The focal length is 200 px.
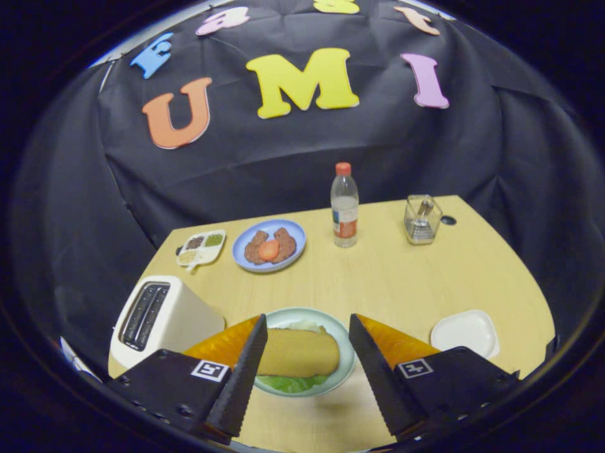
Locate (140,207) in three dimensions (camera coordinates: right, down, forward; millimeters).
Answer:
(-754, -104, 713)

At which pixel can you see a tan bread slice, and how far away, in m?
(297, 352), 0.254 m

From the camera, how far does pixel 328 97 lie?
0.548m

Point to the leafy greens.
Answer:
(291,382)

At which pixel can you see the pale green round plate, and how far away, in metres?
(346, 352), 0.260 metres

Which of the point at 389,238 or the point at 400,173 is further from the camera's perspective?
the point at 400,173

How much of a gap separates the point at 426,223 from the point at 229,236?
58.2 centimetres

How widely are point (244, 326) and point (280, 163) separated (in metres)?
0.670

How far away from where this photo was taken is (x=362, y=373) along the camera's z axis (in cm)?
22.0

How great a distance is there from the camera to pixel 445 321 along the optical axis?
254 mm

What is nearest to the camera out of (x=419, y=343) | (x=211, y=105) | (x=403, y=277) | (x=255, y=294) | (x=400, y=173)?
(x=419, y=343)

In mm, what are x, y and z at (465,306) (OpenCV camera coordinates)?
(318, 178, 268)

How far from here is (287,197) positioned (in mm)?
775

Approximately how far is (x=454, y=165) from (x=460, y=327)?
0.750 meters

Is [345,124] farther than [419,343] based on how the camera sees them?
Yes

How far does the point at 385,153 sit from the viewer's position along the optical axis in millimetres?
660

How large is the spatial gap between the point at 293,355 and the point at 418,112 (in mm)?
888

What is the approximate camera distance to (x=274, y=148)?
66.4 cm

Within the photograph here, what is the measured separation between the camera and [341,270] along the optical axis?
43.7 cm

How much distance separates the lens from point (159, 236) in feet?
2.691
